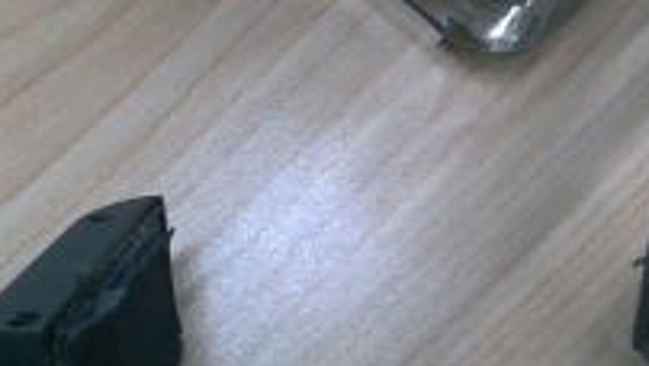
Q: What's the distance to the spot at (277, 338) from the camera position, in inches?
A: 4.1 inches
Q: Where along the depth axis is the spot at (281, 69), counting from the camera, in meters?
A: 0.122 meters
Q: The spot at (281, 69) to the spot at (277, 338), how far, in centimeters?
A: 4.6 centimeters
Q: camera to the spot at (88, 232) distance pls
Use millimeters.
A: 87 millimeters
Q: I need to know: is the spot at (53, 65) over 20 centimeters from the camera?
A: no
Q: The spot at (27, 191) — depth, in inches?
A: 4.4 inches
